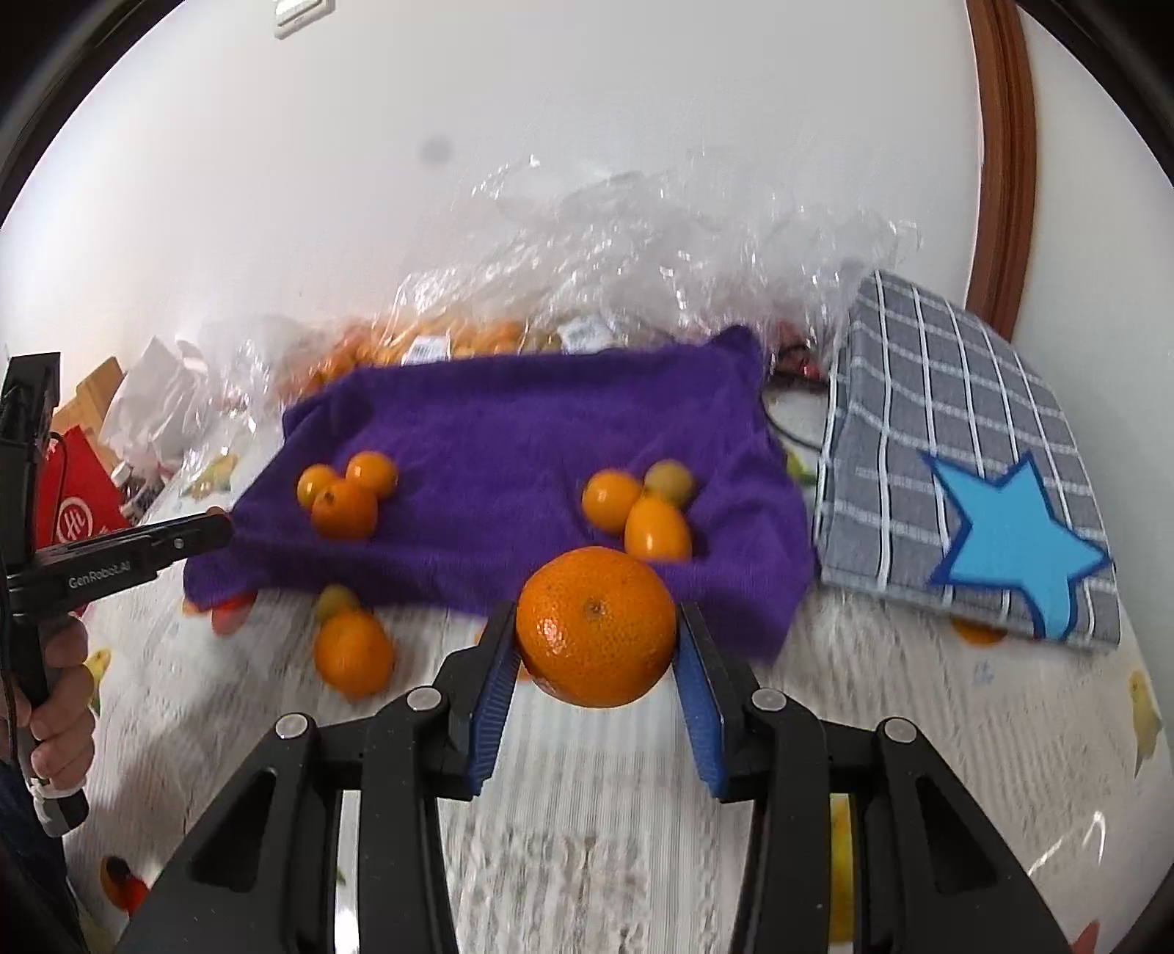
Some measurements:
Relative to the camera, where is the blue star? Axes are x right, y down, z forward; units are millimeters.
[207, 32, 176]
